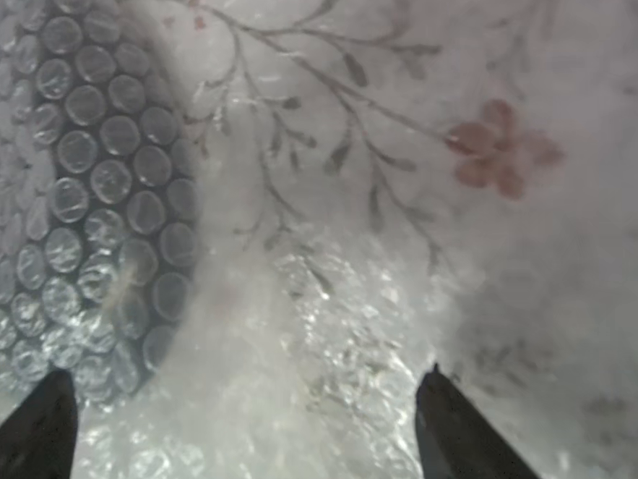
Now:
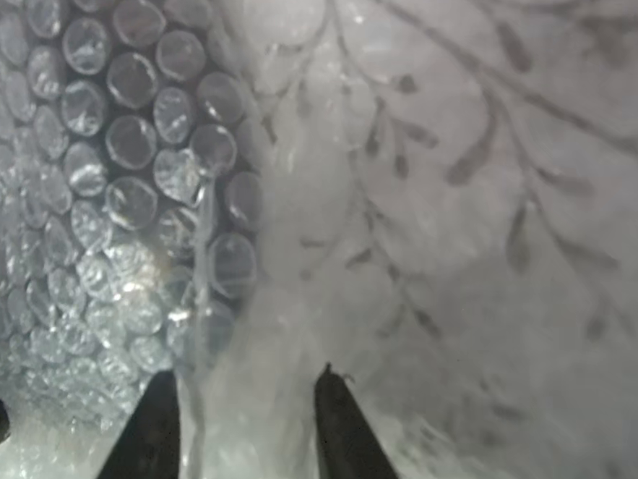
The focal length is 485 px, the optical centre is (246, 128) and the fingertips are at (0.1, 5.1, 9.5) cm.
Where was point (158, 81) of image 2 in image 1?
[108, 108]
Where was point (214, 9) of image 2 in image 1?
[151, 60]
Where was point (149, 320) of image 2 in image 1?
[116, 302]
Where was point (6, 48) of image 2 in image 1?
out of view
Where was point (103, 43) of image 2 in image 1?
[67, 77]
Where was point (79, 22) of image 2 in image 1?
[50, 61]
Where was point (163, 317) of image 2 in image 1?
[125, 299]
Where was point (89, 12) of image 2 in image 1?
[59, 55]
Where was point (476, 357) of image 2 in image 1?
[357, 302]
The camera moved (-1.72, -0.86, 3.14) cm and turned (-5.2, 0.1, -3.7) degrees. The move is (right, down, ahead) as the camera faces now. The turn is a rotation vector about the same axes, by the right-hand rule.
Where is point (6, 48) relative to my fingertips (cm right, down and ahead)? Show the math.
In image 1: out of view, so can't triangulate
Estimated depth ≈ 12.3 cm
Right of the camera = (x - centre x) × depth / focal length = (6 - 246) × 12.3 / 485 = -6.1 cm
Down from the camera = (y - centre y) × depth / focal length = (48 - 128) × 12.3 / 485 = -2.0 cm
Offset = (right, down, depth) - fingertips = (-6.1, -2.0, 12.3) - (0.1, 5.1, 9.5) = (-6.2, -7.1, 2.8) cm
Is that point where the fingertips would close? no
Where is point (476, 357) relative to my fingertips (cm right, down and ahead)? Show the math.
In image 1: (357, 302)
Lens distortion: small
Corrected for the turn = (357, 302) rotated by (5.2, -0.1, 3.7) degrees = (343, 260)
Shift in x = 343 - 476 = -133 px
Pixels from centre = 343 - 246 = 97 px
Depth = (focal length × move right - pixels from centre × move ahead) / shift = (485 × (-1.72) - 97 × 3.14) / (-133) = (-834.2 - 304.58) / (-133) = -1138.78 / (-133) = 8.6 cm
Right of the camera ≈ 4.1 cm
Down from the camera ≈ 3.8 cm
Offset = (right, down, depth) - fingertips = (4.1, 3.8, 8.6) - (0.1, 5.1, 9.5) = (4.0, -1.3, -0.9) cm
Is that point where the fingertips would close? maybe
